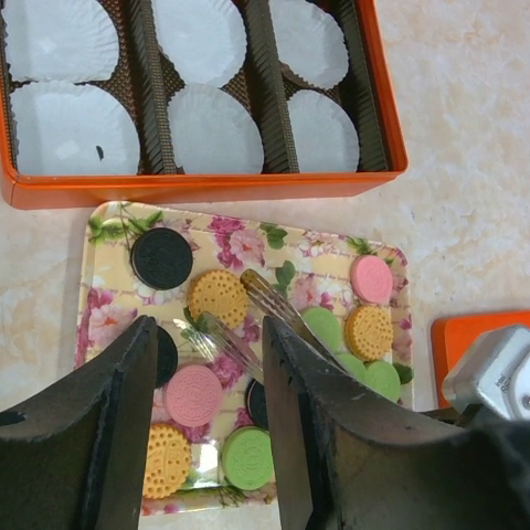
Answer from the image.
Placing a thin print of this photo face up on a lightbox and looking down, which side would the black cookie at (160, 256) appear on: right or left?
left
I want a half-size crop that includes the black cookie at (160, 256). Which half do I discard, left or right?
right
